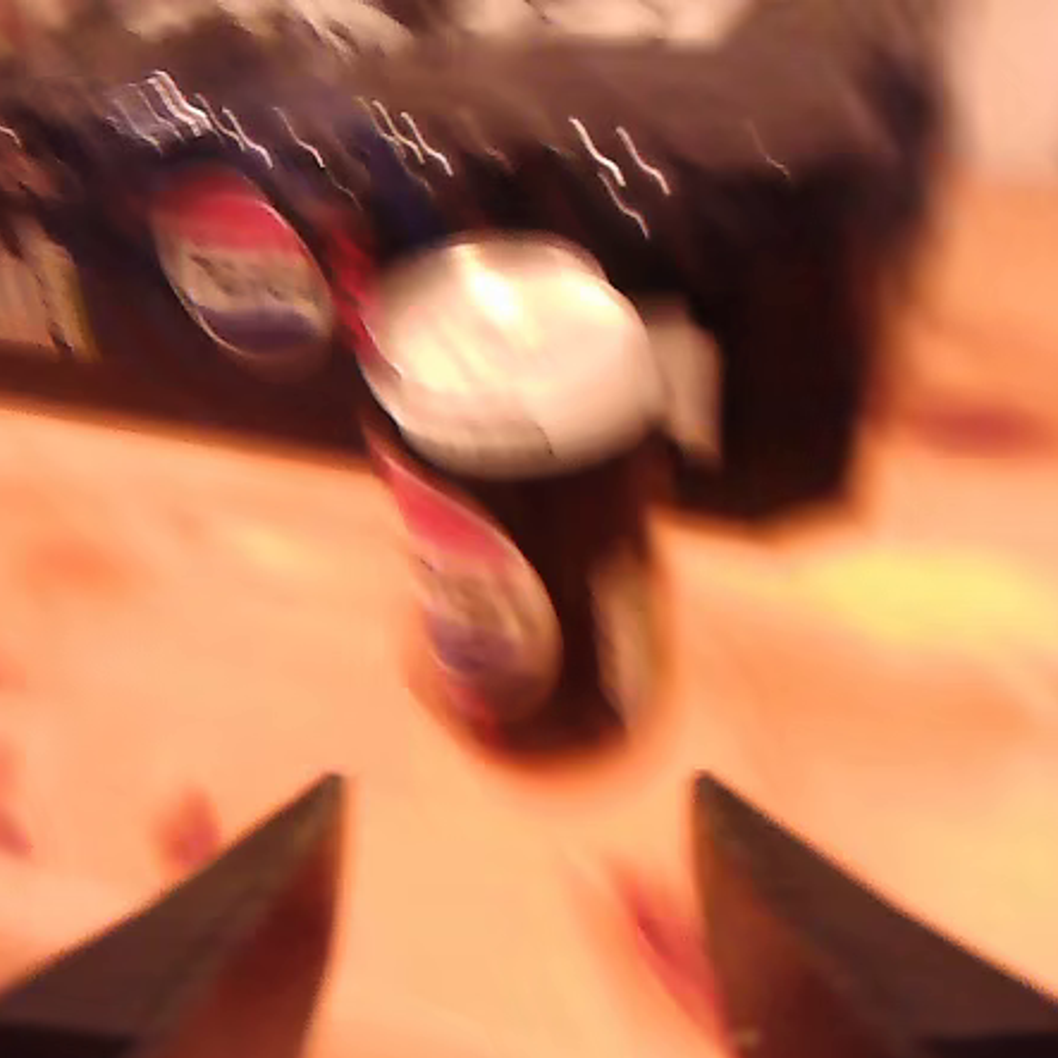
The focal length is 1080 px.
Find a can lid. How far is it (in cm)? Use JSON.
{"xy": [509, 359], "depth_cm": 23.1}
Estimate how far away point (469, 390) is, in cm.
22.7
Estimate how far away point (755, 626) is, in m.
0.323
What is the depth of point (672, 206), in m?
0.294
